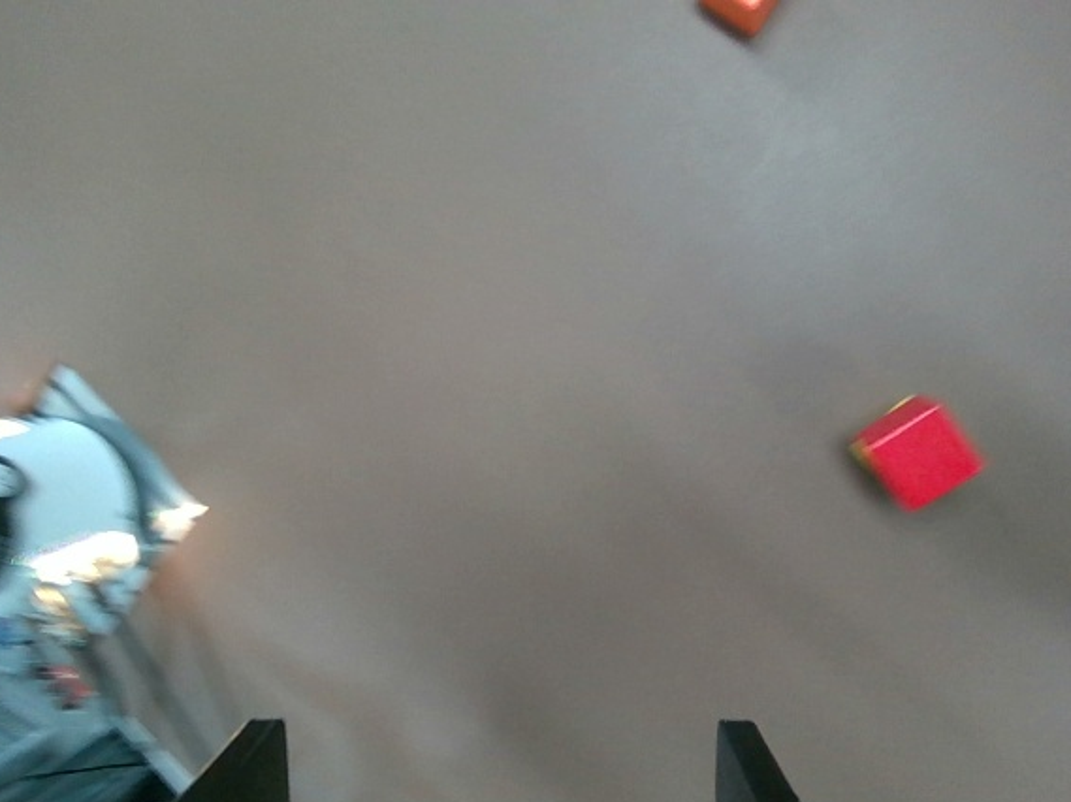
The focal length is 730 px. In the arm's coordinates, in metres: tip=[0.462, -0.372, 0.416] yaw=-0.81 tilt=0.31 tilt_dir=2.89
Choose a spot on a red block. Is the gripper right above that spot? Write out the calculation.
Red block: at (915, 452)
Spot straight below the gripper: (678, 405)
Error right in the picture ≈ 0.162 m
Error up in the picture ≈ -0.021 m
Picture right, in the arm's axes = (cos(yaw), sin(yaw)) = (cos(-0.81), sin(-0.81)) = (0.689, -0.724)
Picture up, in the arm's axes = (-sin(yaw), cos(yaw)) = (0.724, 0.689)
Move = error right × picture right + error up × picture up = 0.162 × (0.689, -0.724) + (-0.021) × (0.724, 0.689) = (0.096, -0.132) m
New position = tip + move = (0.462, -0.372) + (0.096, -0.132) = (0.558, -0.504) m
Length of the move = √(0.096² + (-0.132)²) = 0.163 m
Lined up (within 0.02 m)? 0.163 ≥ 0.02, so no
